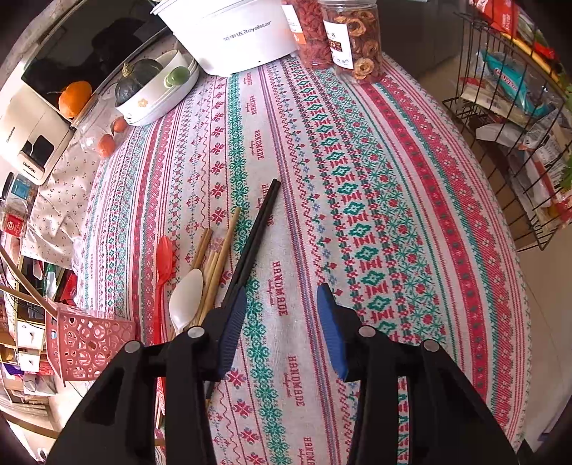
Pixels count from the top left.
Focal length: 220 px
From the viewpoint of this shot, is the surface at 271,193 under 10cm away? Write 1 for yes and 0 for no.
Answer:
0
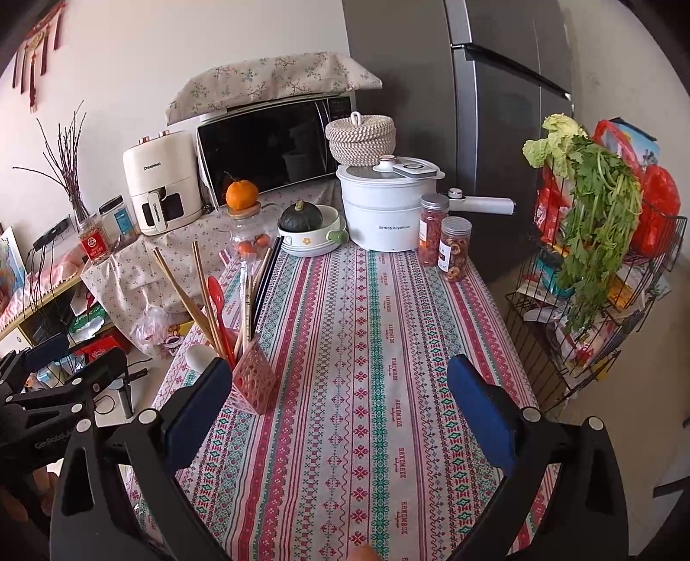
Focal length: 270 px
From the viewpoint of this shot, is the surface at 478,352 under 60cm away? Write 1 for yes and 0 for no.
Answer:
1
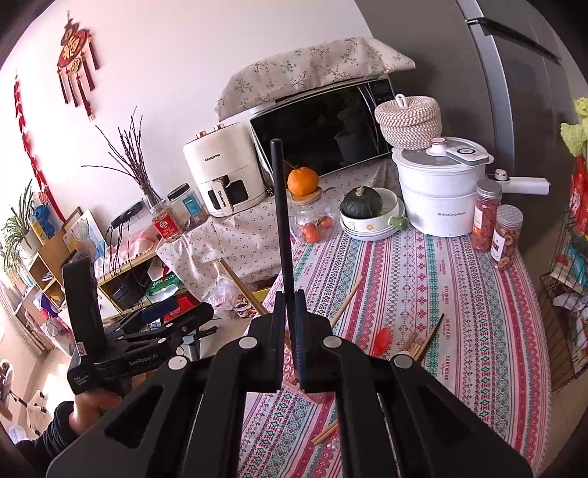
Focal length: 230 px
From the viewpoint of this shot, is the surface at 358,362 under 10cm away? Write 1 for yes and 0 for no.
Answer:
1
